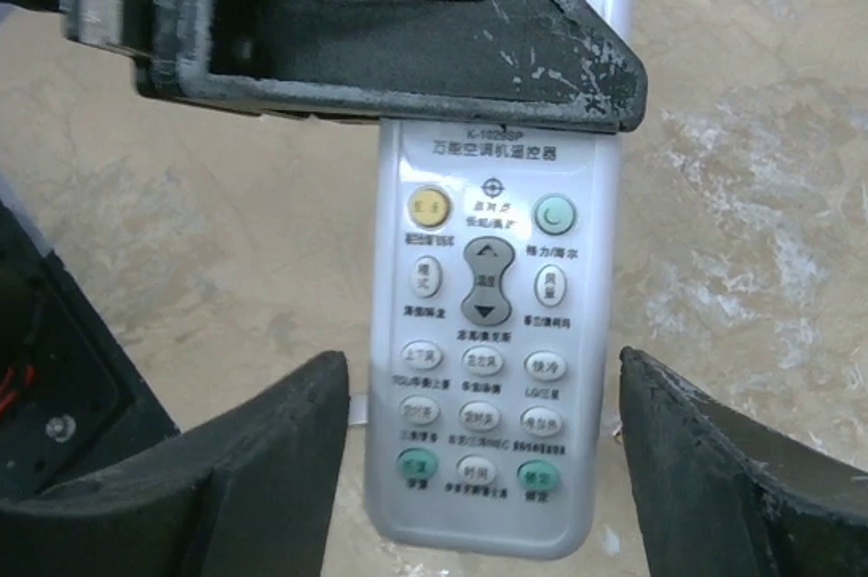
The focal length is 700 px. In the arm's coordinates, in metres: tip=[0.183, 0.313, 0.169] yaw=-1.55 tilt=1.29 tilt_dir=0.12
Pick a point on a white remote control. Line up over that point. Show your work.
White remote control: pixel (497, 195)
Going straight down, the gripper lands at: (484, 367)
Offset right in the picture ≈ 0.012 m
Offset up in the picture ≈ 0.027 m
Picture right, in the arm's axes = (cos(yaw), sin(yaw)) = (cos(-1.55), sin(-1.55)) = (0.021, -1.000)
Picture up, in the arm's axes = (-sin(yaw), cos(yaw)) = (1.000, 0.021)
Move = offset right * picture right + offset up * picture up = 0.012 * (0.021, -1.000) + 0.027 * (1.000, 0.021) = (0.027, -0.011) m
New position = tip + move = (0.183, 0.313) + (0.027, -0.011) = (0.210, 0.302) m
Distance to move = sqrt(0.027^2 + (-0.011)^2) = 0.029 m
Lined up before the move (within 0.02 m)? 0.029 >= 0.02, so no
